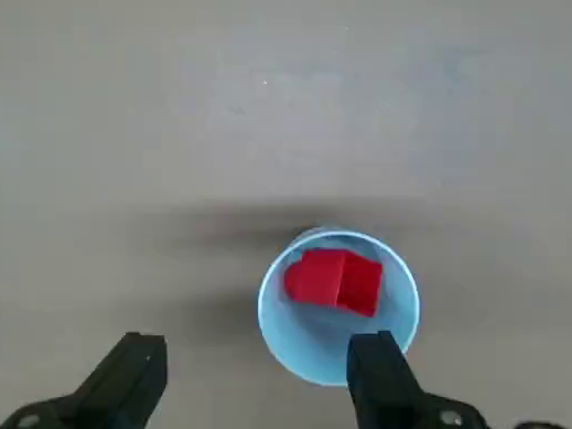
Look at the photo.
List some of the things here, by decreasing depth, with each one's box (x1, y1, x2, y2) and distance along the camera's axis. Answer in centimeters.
1. light blue cup: [258, 226, 420, 386]; 23.8 cm
2. red block: [284, 249, 382, 317]; 22.9 cm

